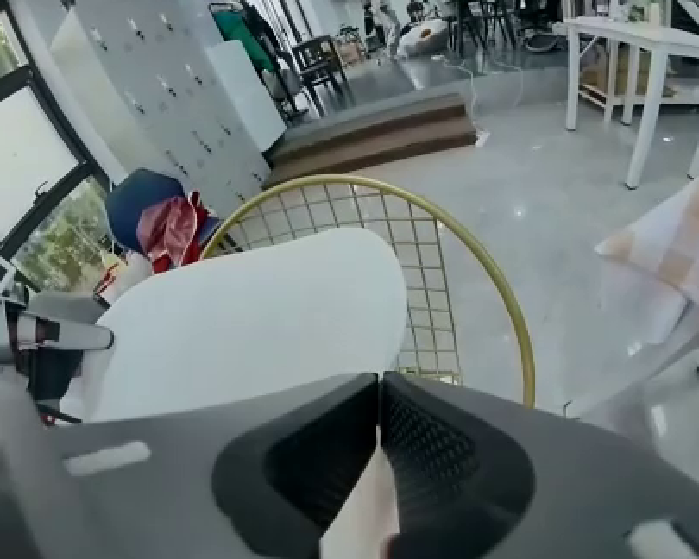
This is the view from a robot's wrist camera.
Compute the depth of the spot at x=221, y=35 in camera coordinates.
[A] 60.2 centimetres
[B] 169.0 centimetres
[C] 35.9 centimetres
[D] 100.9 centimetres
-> B
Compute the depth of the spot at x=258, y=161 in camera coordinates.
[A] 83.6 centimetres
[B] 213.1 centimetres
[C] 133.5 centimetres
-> B
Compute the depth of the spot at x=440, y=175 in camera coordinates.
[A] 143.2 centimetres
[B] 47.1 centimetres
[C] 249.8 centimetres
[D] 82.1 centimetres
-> A
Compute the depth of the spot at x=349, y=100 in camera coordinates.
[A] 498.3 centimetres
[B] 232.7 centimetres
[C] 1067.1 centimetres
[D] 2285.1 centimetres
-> B
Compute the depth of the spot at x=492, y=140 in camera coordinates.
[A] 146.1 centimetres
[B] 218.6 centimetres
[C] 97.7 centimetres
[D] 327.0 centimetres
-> A
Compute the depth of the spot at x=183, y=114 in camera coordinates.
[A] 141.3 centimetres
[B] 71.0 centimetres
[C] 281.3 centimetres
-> A
